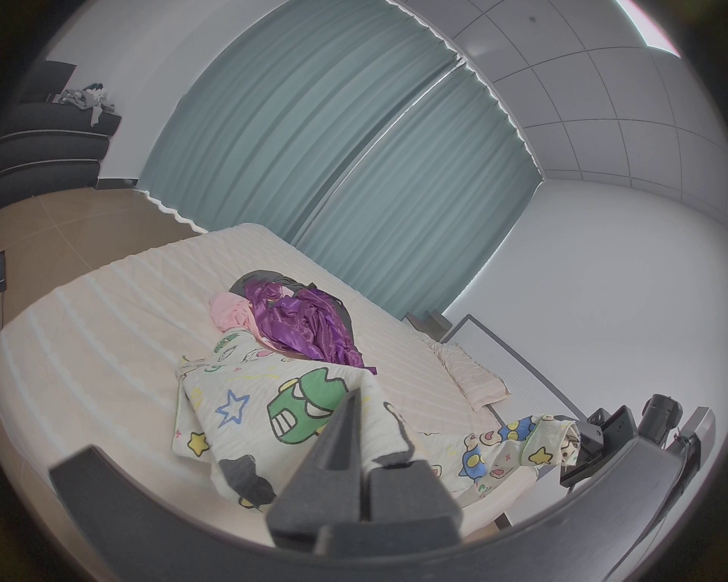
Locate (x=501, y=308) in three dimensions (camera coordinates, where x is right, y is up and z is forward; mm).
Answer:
(1284, -163, 1584)

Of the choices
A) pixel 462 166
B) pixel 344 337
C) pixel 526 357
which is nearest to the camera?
pixel 344 337

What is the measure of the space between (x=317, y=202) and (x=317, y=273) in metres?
0.639

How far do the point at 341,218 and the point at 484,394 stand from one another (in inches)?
65.34

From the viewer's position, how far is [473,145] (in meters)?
1.452

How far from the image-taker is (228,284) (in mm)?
502

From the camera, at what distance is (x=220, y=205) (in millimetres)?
1297

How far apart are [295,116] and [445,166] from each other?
1318mm

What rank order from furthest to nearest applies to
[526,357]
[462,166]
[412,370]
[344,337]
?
1. [462,166]
2. [526,357]
3. [412,370]
4. [344,337]

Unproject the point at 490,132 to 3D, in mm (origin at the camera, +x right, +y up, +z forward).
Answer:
(1296, 1608, 1415)

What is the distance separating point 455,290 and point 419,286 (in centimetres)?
49.0

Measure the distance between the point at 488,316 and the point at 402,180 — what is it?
145.9 cm

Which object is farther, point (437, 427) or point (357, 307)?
point (357, 307)

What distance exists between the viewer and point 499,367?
129.0 centimetres

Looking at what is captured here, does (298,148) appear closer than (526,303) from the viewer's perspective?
Yes

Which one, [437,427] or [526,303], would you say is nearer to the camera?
[437,427]

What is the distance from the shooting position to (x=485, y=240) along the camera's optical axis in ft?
6.225

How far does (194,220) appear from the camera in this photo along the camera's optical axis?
4.229ft

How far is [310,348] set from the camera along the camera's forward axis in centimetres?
45.5

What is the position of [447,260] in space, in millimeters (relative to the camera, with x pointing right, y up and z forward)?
(878, 309, 1906)

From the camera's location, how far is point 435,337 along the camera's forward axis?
2024mm

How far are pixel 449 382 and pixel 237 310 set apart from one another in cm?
121.1

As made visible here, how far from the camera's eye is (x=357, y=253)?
1676 mm
